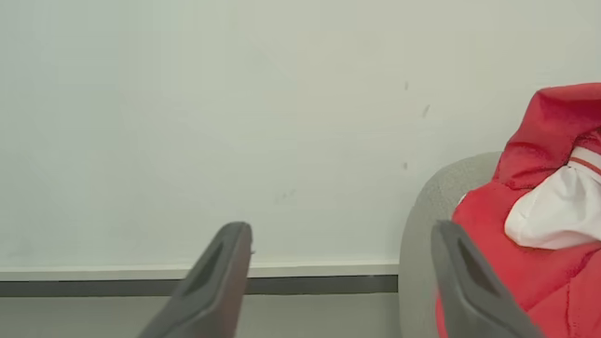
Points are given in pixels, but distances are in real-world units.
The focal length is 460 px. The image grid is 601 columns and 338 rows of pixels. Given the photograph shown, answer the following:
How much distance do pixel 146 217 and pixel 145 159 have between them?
106 millimetres

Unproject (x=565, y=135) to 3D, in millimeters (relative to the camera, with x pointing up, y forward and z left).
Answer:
(27, 339, -204)

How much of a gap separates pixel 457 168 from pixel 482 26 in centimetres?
20.8

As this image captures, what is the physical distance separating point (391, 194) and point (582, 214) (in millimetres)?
436

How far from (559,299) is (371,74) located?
0.47 m

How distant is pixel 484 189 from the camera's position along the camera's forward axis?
0.38 metres

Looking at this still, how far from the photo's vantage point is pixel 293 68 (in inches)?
26.40

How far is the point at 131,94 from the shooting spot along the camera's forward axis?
2.367ft

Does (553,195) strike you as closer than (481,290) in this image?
No

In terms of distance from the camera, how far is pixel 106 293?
88.4cm

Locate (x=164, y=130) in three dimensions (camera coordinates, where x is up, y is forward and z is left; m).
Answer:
(0.056, 0.736, 0.201)

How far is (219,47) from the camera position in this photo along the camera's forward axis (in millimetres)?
675

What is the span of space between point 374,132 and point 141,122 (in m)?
0.35

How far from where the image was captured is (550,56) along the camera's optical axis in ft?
2.00

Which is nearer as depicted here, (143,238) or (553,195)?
(553,195)

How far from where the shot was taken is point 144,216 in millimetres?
804

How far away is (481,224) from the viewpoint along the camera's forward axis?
13.88 inches

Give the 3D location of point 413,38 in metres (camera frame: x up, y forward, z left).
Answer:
(0.175, 0.630, -0.153)

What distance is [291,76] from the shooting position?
67.5cm

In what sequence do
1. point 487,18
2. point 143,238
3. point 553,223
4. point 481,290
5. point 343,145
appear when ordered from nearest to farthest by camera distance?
point 481,290
point 553,223
point 487,18
point 343,145
point 143,238

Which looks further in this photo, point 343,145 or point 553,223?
point 343,145

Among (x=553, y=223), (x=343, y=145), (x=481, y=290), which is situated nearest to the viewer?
(x=481, y=290)

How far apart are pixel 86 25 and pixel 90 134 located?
0.16 metres
